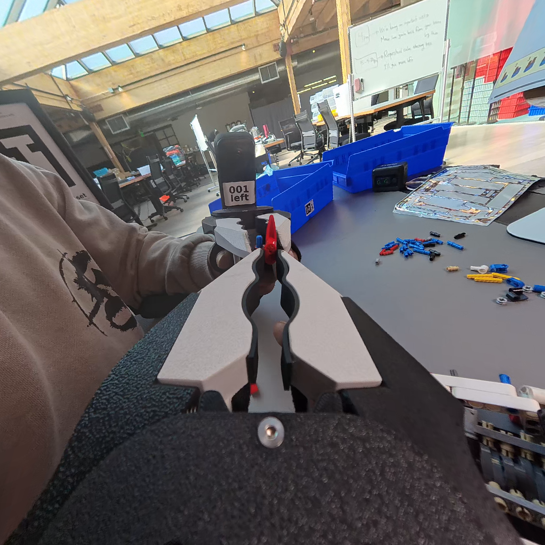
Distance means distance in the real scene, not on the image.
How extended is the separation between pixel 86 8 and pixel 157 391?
637.6 centimetres

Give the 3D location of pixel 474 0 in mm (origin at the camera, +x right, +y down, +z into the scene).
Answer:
(2957, -3977, 3343)

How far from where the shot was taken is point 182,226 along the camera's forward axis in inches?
141.87

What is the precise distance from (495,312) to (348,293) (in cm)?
14.7

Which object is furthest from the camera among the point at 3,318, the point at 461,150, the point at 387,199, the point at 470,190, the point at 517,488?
the point at 461,150

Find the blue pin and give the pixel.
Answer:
(259, 240)

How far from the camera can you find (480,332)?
0.22 meters

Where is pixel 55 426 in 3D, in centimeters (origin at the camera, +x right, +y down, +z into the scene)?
(-18.2, 12.9, 19.2)

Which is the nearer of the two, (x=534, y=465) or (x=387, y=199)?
(x=534, y=465)

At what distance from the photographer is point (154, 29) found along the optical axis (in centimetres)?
396.4

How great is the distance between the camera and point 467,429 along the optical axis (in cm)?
13.6

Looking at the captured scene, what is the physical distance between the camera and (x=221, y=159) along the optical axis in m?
0.26

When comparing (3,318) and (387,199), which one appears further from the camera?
(387,199)

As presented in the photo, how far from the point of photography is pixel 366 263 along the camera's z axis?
36.1cm

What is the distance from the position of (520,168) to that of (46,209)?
315.9 centimetres

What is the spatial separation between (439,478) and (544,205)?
523 millimetres

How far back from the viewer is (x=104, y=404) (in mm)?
58

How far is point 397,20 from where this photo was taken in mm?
2184
